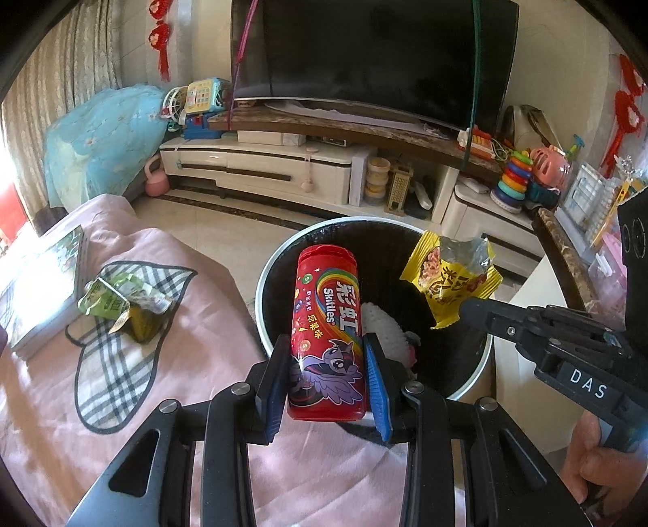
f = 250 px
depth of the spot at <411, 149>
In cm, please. Approximately 76.1 centimeters.
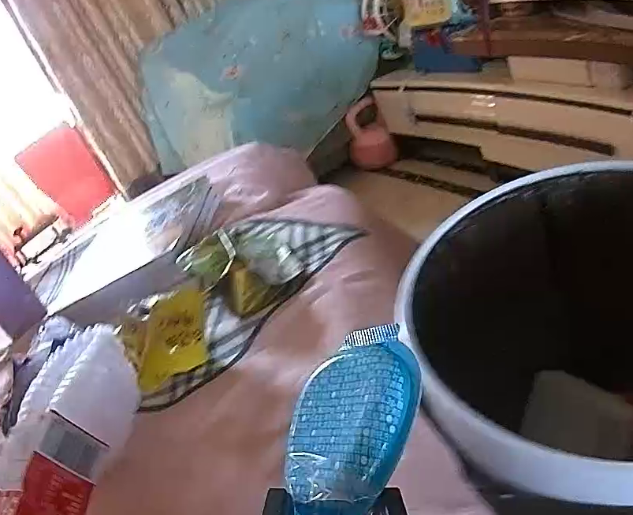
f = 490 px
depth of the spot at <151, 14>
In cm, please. Approximately 218.5 centimeters.
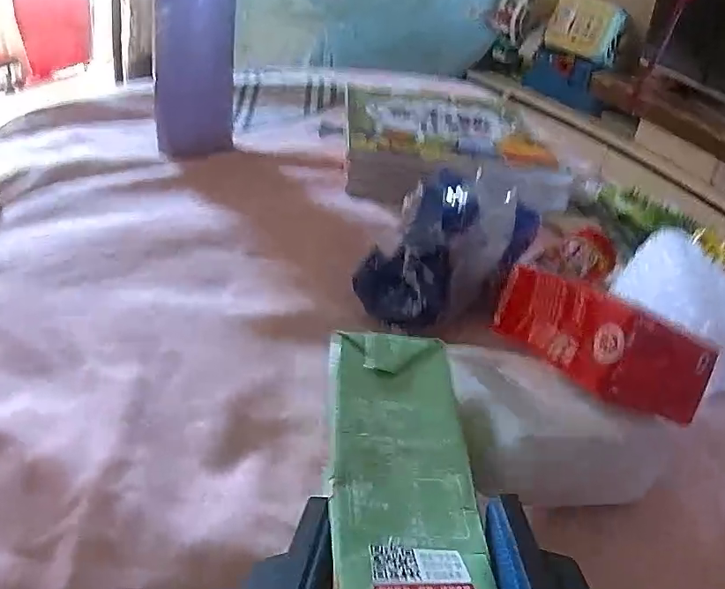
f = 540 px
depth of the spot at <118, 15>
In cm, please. Approximately 194.7 centimeters.
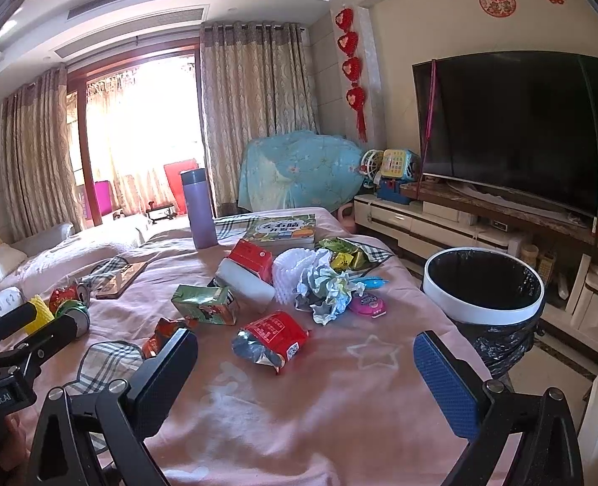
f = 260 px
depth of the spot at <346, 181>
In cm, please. Approximately 181.9 centimeters.
